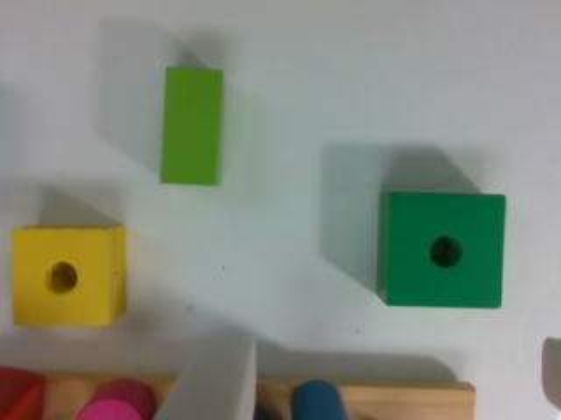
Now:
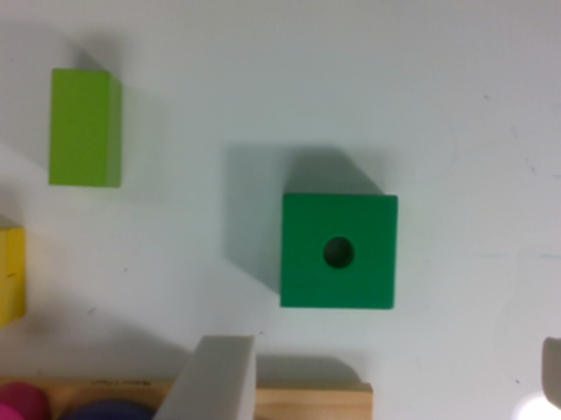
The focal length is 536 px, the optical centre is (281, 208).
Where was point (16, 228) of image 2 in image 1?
[119, 226]
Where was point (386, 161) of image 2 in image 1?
[485, 160]
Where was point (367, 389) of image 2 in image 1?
[469, 388]
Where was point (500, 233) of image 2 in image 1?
out of view
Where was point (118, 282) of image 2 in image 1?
[216, 280]
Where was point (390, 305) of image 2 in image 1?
[498, 304]
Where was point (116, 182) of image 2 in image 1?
[218, 181]
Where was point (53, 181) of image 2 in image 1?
[164, 179]
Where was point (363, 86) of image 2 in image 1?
[463, 85]
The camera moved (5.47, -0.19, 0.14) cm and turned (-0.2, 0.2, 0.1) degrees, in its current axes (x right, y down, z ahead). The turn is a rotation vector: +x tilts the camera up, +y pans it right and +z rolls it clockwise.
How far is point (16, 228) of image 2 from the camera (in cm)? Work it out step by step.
Same point in image 1: (119, 226)
Lens distortion: small
Without the rotation = (119, 226) rotated by (0.2, -0.2, -0.1) degrees = (117, 224)
Shift in x = 117 − 16 = 101 px
Pixels from centre = 117 − 281 = -164 px
Depth = (focal length × move right − pixels from centre × move ahead) / shift = (536 × 5.47 − (-164) × 0.14) / 101 = (2931.92 − (-22.96)) / 101 = 2954.88 / 101 = 29.3 cm
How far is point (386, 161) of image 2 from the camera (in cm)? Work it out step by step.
Same point in image 1: (485, 160)
Lens distortion: small
Without the rotation = (485, 160) rotated by (0.2, -0.2, -0.1) degrees = (483, 158)
Shift in x = 483 − 386 = 97 px
Pixels from centre = 483 − 281 = 202 px
Depth = (focal length × move right − pixels from centre × move ahead) / shift = (536 × 5.47 − 202 × 0.14) / 97 = (2931.92 − 28.28) / 97 = 2903.64 / 97 = 29.9 cm
